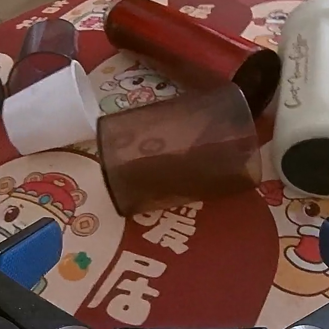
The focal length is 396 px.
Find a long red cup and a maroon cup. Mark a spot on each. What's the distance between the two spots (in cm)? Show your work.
Long red cup: at (188, 47), depth ≈ 30.7 cm
Maroon cup: at (45, 53), depth ≈ 29.5 cm
Difference in the image plane ≈ 11.4 cm
Depth difference = 30.7 - 29.5 = 1.2 cm
Straight-line distance = √(difference in the image plane² + depth difference²) = √(11.4² + 1.2²) = 11.5 cm
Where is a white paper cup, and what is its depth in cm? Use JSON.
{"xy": [50, 114], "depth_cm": 26.6}
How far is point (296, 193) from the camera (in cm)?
24.8
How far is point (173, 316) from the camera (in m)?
0.191
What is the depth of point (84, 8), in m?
0.524
